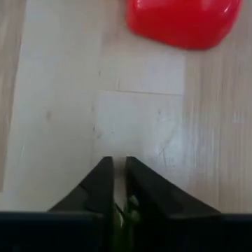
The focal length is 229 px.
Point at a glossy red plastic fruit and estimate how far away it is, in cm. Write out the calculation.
Position in the image: (184, 20)
Opposite edges: (127, 25), (233, 25)
Size in the image = 233 − 127 = 106 px
Physical size ≈ 4.9 cm
Depth = focal length × physical size / size in the image = 229 × 4.9 / 106 = 10.6 cm
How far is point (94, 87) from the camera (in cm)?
11.7
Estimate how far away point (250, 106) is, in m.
0.11
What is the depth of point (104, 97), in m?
0.12
